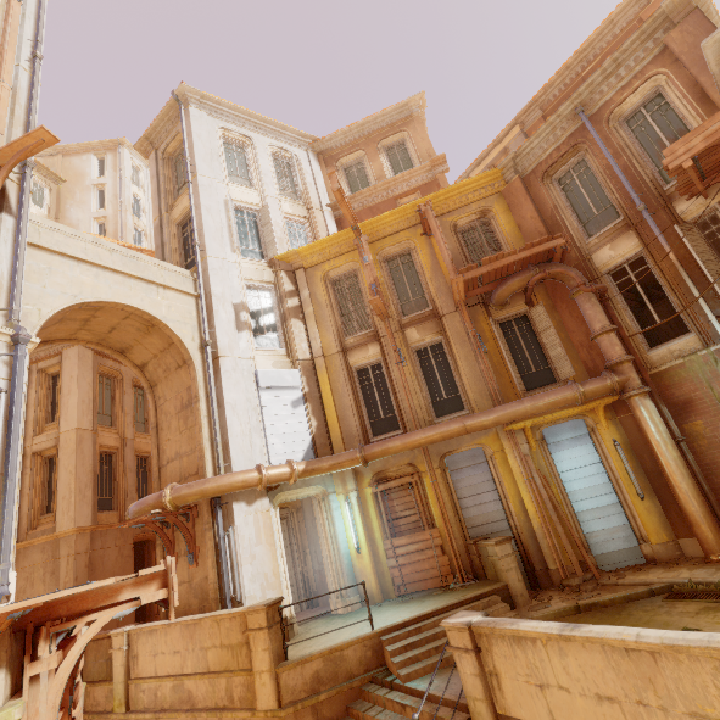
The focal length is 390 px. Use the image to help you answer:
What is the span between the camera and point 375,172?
18642 millimetres

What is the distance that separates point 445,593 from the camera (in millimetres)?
10247

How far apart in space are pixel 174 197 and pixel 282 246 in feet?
17.2

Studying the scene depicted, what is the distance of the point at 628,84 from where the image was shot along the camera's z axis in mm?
10924

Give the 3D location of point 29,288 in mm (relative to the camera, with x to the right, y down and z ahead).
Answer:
(-7703, -1685, 9248)

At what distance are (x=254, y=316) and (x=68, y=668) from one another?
10.9 metres

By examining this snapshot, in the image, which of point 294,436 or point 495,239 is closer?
point 294,436

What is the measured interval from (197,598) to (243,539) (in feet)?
6.46

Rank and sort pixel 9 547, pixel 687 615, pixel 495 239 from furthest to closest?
pixel 495 239, pixel 687 615, pixel 9 547

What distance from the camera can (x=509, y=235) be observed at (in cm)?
1347

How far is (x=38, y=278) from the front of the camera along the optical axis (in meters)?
9.48

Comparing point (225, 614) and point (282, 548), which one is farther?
point (282, 548)

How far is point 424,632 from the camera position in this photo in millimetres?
8558

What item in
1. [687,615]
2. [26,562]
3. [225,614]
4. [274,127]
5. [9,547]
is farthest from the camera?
[274,127]

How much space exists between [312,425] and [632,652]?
9.93m

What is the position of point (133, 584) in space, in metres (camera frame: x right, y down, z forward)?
(-3.02, 3.00, 5.28)

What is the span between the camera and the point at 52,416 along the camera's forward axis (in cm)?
1774

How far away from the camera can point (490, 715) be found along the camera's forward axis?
18.6 feet

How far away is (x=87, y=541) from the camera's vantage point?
1533cm

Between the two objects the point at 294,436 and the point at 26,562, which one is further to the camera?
the point at 26,562

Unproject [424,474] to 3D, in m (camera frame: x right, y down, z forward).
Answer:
(2.00, 3.53, 12.00)

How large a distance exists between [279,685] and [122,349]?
10.4m

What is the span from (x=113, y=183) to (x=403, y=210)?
1325 inches
